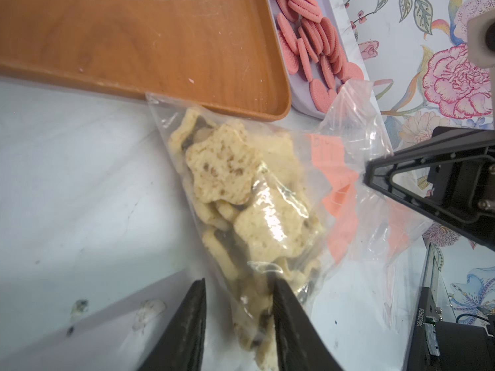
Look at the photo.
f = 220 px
How far should the end effector advance along its axis to be level with the brown rectangular tray at column 176, row 35? Give it in inches. Number only.
3.4

Which side would I find the brown rectangular tray at column 176, row 35 on relative to my fingers, left or right?
left

Is it an upward or downward move in the gripper's image to point at the brown rectangular tray at column 176, row 35?
up

